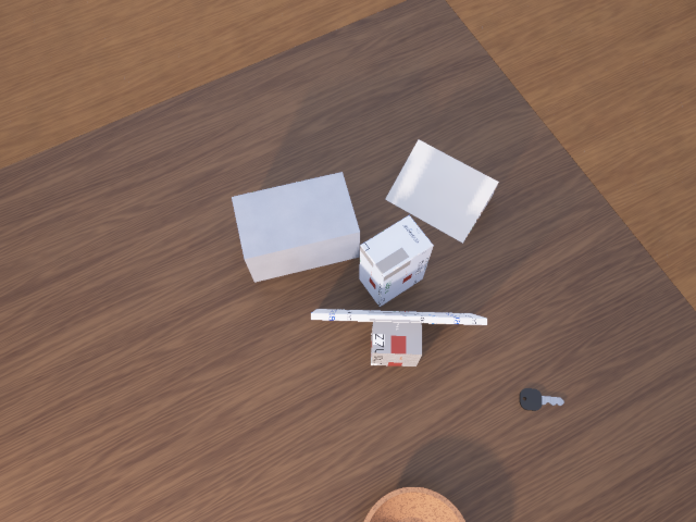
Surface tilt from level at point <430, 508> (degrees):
43
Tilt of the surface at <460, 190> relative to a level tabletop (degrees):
28
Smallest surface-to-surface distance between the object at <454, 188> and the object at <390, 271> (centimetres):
4.8
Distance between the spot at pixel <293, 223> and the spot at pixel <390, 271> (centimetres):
12.0
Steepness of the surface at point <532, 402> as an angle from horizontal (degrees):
1
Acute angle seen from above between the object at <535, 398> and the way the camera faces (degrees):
84
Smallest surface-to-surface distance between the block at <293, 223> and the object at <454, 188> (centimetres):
4.9
